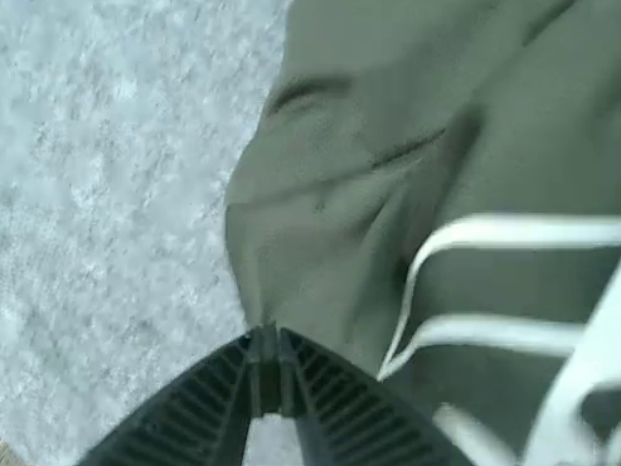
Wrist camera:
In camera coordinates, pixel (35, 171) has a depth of 20.6 cm.
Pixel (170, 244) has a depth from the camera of 19.8 cm.
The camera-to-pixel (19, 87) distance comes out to 20.3 cm.
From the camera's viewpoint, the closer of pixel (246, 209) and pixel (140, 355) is pixel (246, 209).
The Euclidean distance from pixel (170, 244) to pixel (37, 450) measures 10.2 cm.
